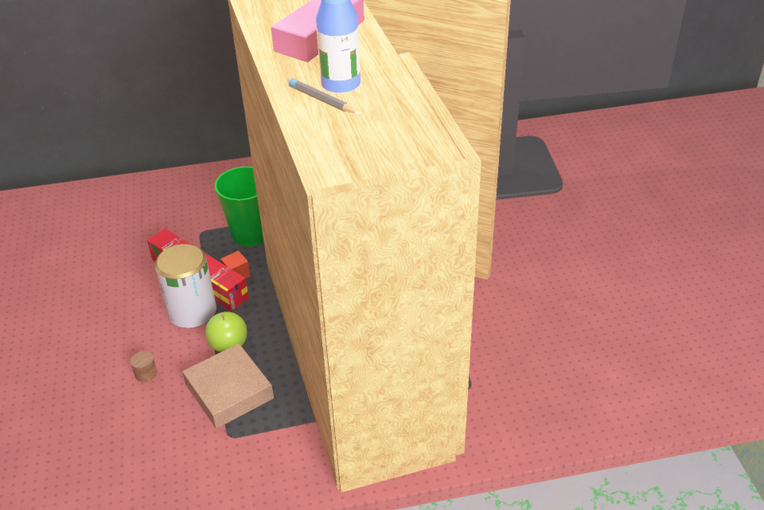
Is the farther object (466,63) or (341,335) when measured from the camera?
(466,63)

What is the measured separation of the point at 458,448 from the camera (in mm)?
1169

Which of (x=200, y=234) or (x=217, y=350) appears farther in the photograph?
(x=200, y=234)

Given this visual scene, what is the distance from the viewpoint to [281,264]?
1229 millimetres

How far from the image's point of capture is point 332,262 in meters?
0.889

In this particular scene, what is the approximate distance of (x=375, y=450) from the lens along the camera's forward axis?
1109mm

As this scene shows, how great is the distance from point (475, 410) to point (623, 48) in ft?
2.205

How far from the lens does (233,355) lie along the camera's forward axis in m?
1.281

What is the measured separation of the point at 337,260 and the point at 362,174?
0.091 metres

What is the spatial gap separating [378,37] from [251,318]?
1.688 ft

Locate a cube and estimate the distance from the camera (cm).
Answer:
(237,264), 142.2 cm

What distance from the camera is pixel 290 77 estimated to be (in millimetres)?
990

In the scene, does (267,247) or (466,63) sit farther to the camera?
(267,247)

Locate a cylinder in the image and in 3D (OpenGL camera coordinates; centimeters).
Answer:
[143,366], at (-33.4, -15.6, -127.1)

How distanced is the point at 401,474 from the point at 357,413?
0.153 m

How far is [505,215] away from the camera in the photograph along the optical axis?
1.545m

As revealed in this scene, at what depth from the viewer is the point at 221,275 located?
1.385 m

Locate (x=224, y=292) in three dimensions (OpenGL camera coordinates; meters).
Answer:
(-0.238, -0.056, -1.368)

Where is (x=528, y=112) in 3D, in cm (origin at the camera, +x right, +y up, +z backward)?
(30.3, 29.4, -187.5)
